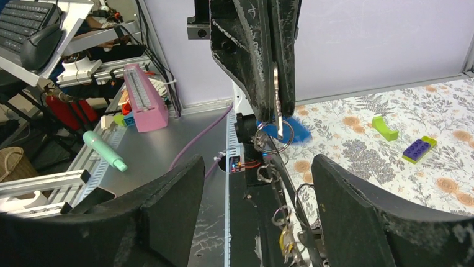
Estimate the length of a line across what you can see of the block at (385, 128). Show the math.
Physical size: about 8.1 cm
Endpoints: (374, 117), (396, 139)
Apparent size = sqrt((396 - 374)^2 + (139 - 117)^2) = 31 px
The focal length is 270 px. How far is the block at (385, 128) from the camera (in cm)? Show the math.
Distance = focal length * physical size / apparent size = 270 * 8.1 / 31 = 70.5 cm
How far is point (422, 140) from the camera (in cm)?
63.6
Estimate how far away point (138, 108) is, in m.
0.824
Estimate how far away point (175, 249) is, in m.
0.100
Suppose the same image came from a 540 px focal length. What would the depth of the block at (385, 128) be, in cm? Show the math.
Distance = focal length * physical size / apparent size = 540 * 8.1 / 31 = 141.1 cm
